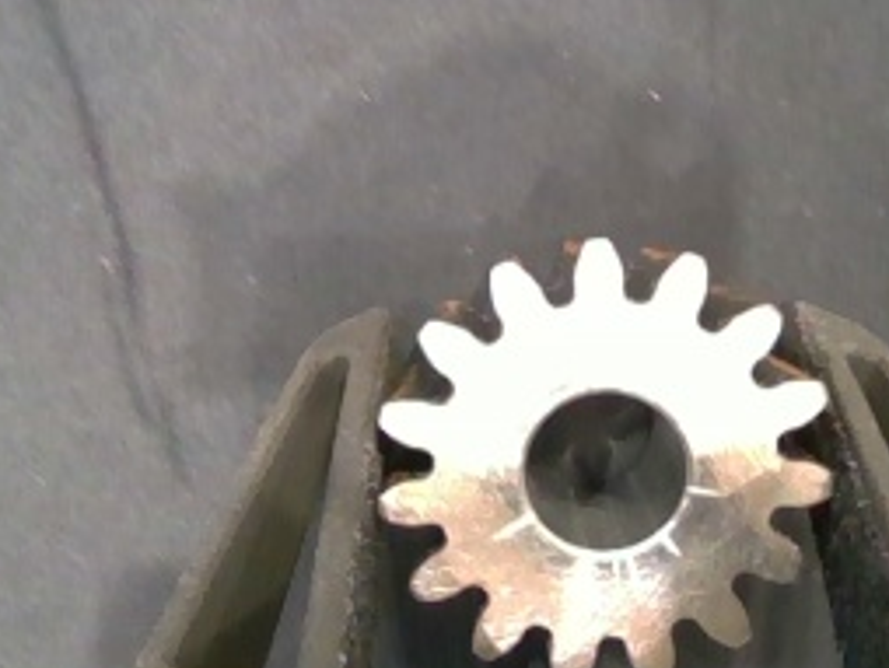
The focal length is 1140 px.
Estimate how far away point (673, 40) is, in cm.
12.0
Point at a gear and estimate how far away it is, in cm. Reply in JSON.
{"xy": [610, 484], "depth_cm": 11.8}
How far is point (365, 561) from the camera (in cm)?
9.0
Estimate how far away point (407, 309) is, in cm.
12.5
